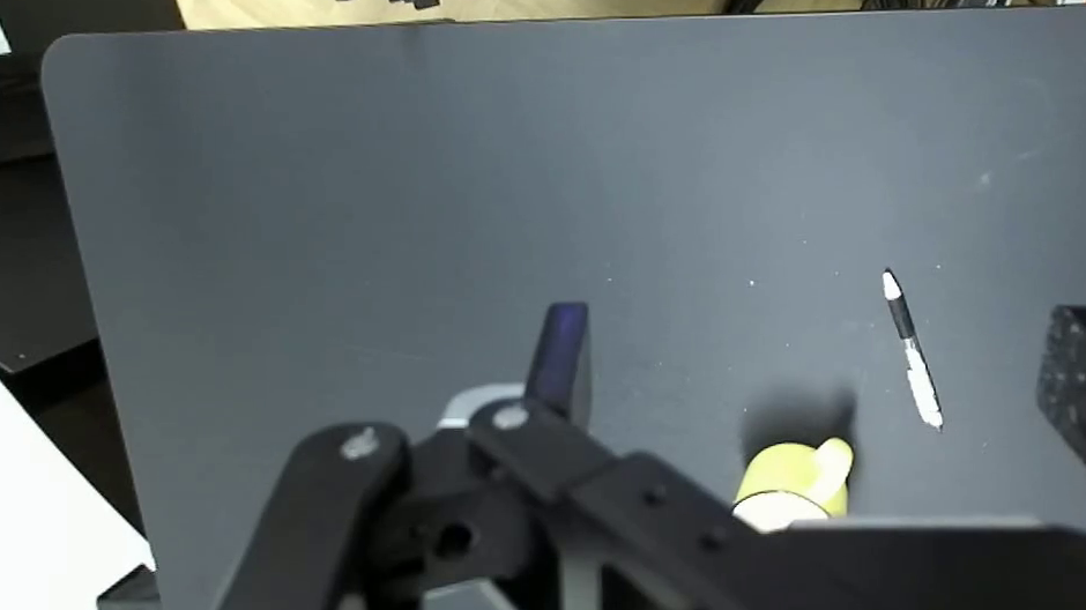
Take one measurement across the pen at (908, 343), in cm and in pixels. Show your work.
Real size ≈ 13.6 cm
Endpoints: (885, 271), (935, 428)
Size in pixels = √((935 - 885)² + (428 - 271)²) = 165 px
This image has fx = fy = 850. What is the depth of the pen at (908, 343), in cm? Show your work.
Distance = focal length × real size / size in pixels = 850 × 13.6 / 165 = 70.1 cm
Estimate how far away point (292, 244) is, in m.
0.785
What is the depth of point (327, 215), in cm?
76.7
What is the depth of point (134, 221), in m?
0.828
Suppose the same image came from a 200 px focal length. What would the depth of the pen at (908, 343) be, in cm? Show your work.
Distance = focal length × real size / size in pixels = 200 × 13.6 / 165 = 16.5 cm
